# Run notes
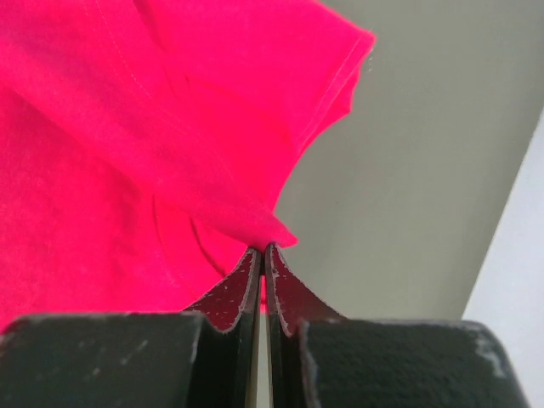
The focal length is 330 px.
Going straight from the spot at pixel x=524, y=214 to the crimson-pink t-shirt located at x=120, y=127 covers 38.6 cm.
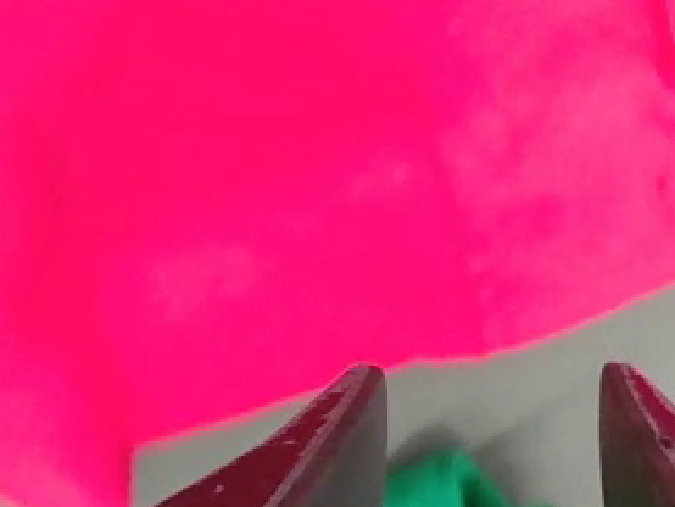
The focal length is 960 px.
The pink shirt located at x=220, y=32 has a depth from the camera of 20.7 cm.
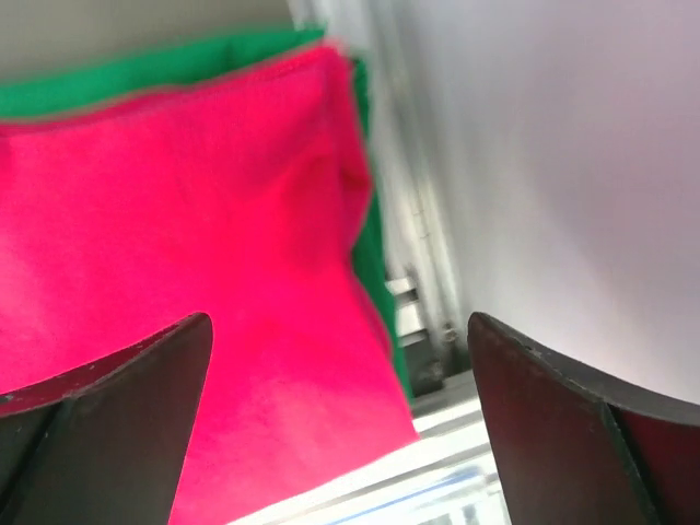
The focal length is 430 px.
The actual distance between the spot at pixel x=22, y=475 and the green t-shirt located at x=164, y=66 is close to 17.3 cm.
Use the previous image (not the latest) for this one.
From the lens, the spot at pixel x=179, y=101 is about 21.0 cm away.
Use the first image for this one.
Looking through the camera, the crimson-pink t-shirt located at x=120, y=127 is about 16.5 cm away.
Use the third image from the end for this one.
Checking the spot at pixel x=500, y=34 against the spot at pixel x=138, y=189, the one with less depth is the spot at pixel x=138, y=189.
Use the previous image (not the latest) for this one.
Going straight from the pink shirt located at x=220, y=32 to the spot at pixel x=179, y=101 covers 1.7 cm.
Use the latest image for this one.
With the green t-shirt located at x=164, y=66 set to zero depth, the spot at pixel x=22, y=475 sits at -12.2 cm.
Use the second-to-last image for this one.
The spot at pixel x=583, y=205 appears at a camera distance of 25.3 cm.
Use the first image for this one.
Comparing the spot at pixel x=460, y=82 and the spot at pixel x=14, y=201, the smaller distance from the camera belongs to the spot at pixel x=14, y=201.
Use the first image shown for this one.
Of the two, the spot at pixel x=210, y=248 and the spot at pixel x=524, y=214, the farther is the spot at pixel x=524, y=214.
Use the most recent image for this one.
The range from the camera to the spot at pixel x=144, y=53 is 18.4 cm.
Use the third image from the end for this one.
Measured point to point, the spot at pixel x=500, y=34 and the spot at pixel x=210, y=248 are 30.7 cm apart.
